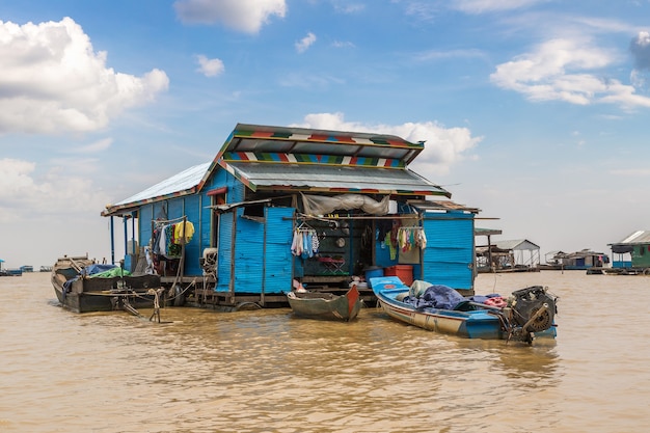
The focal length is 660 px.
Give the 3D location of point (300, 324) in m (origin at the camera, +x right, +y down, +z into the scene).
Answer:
(-0.54, 2.39, 14.54)

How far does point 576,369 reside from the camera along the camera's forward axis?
950 cm

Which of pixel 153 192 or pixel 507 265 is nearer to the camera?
pixel 153 192

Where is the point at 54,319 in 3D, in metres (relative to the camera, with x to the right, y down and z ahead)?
(-7.17, 2.72, 17.41)

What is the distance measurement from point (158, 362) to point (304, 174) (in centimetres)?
932

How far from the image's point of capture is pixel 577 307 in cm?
2028

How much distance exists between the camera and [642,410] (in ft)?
23.6

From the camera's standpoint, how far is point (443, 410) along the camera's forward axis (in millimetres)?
7062

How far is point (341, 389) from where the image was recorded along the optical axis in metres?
8.02

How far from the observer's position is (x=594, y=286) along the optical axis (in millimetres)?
35031

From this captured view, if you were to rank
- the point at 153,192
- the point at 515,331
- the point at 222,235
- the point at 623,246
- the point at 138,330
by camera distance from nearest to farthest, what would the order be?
the point at 515,331 → the point at 138,330 → the point at 222,235 → the point at 153,192 → the point at 623,246

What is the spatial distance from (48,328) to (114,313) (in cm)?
296

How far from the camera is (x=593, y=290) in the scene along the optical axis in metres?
30.9

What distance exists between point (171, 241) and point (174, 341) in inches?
326

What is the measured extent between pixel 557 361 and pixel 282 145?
10.9 m

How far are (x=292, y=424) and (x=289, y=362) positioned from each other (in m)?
3.46

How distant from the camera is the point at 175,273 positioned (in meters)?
21.7

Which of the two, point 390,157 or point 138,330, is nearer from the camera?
point 138,330

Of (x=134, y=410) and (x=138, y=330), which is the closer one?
(x=134, y=410)

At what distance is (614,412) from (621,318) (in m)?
10.9

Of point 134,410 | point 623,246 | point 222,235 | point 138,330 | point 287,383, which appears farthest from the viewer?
point 623,246

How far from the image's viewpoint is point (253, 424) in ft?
21.4

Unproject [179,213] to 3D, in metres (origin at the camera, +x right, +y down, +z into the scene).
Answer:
(-5.01, -0.11, 22.58)
